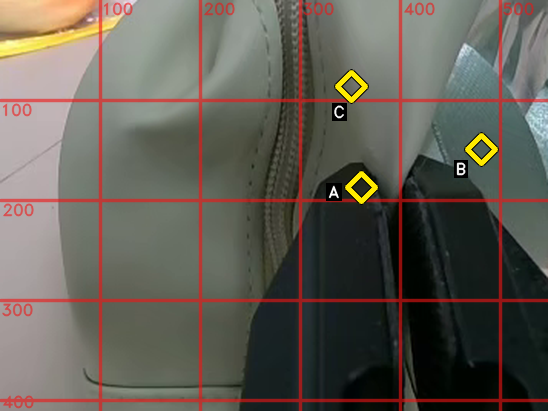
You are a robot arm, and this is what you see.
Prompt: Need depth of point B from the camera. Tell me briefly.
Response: Estimated at 11.7 centimetres.

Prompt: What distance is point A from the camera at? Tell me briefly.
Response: 8.3 centimetres or so.

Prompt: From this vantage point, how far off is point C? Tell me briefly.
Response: That's 9.4 centimetres.

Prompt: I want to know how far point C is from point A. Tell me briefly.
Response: It's about 2.0 centimetres.

